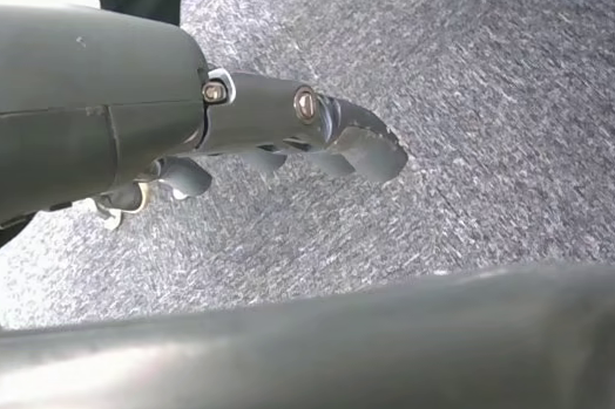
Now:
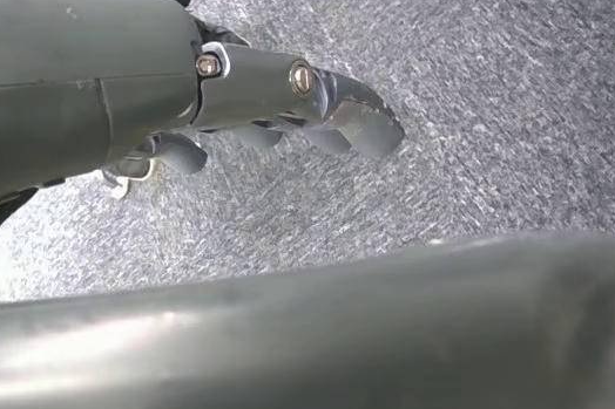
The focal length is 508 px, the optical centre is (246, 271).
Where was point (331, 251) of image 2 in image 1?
[318, 282]
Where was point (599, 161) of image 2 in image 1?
[572, 194]
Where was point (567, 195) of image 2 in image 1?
[543, 227]
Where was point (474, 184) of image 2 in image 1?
[455, 216]
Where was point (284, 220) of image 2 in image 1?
[272, 251]
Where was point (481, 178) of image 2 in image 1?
[461, 211]
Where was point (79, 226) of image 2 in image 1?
[73, 257]
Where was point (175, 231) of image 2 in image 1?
[167, 262]
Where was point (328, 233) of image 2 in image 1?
[315, 264]
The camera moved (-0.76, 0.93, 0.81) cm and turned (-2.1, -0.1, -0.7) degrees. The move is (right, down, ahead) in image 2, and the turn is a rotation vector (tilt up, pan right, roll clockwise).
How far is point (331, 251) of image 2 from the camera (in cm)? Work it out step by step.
Match in image 1: (318, 282)
Lens distortion: small
Corrected for the turn = (318, 282) rotated by (2.1, 0.1, 0.7) degrees = (319, 264)
Disparity in y = 264 - 251 = 13 px
Pixels from centre = 264 - 271 = -7 px
Depth = (focal length * move down - pixels from centre * move ahead) / disparity = (508 * 0.93 - (-7) * 0.81) / 13 = (472.44 - (-5.67)) / 13 = 478.11 / 13 = 36.8 cm
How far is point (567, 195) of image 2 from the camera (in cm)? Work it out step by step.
Match in image 1: (543, 227)
Lens distortion: small
Corrected for the turn = (543, 227) rotated by (2.1, 0.1, 0.7) degrees = (546, 212)
Disparity in x = 546 - 567 = -21 px
Pixels from centre = 546 - 246 = 300 px
Depth = (focal length * move right - pixels from centre * move ahead) / disparity = (508 * (-0.76) - 300 * 0.81) / (-21) = (-386.08 - 243) / (-21) = -629.08 / (-21) = 30.0 cm
